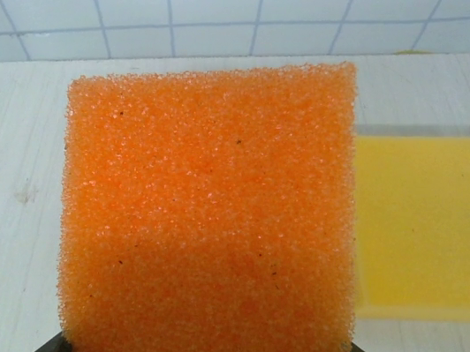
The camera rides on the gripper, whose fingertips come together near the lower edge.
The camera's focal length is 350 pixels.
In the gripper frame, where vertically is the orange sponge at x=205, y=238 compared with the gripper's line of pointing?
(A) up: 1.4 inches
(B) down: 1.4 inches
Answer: (A)
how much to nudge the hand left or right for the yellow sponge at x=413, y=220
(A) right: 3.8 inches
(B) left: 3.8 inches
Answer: (A)
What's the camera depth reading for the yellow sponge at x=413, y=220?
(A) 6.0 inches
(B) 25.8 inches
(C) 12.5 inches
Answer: (A)
